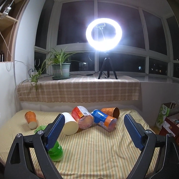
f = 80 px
1. How far back from the lens is the blue-orange bottle at pixel (104, 120)? Measure in meters.
It's about 0.345 meters away.
2. Report the depth value at the white cup at pixel (69, 123). Measure in meters.
Looks like 0.314 meters.
3. Tell me how much more distant pixel (45, 81) is than the red bottle at pixel (82, 118). Measure in meters.
0.219 meters.
4. how far the blue-orange bottle at pixel (104, 120) from the white cup at pixel (69, 123)
Measure in meters.
I get 0.148 meters.
5. Which of pixel (23, 102) and pixel (152, 75) is at the greater distance from the camera?
Pixel (152, 75) is further.
6. How much distance separates the camera from pixel (89, 155)? Measure in meters.
Its depth is about 0.225 meters.
